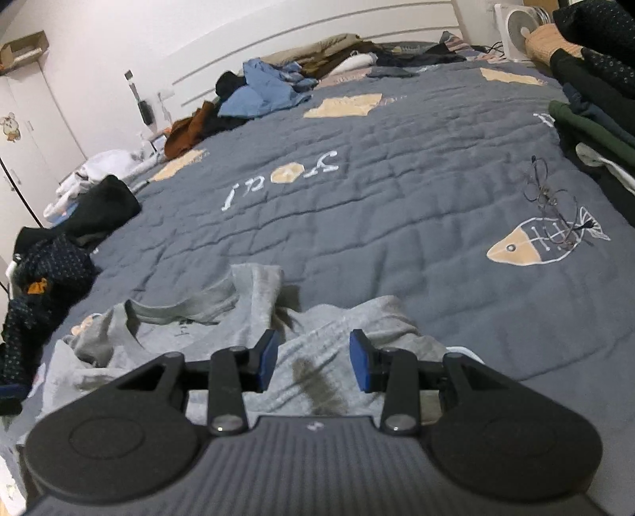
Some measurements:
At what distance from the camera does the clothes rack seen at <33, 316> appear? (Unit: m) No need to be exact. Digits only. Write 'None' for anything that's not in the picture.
None
